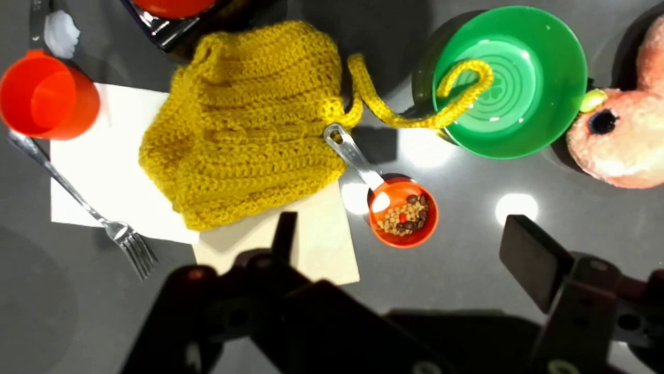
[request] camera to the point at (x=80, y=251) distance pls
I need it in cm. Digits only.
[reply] 39.3
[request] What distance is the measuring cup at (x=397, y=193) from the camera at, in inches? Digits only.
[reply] 14.6
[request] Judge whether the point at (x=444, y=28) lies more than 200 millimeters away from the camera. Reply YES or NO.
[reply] YES
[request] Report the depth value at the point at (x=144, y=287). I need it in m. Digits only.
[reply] 0.403
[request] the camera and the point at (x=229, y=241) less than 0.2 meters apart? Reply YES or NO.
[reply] NO
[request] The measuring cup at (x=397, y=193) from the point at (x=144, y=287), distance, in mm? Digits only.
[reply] 282
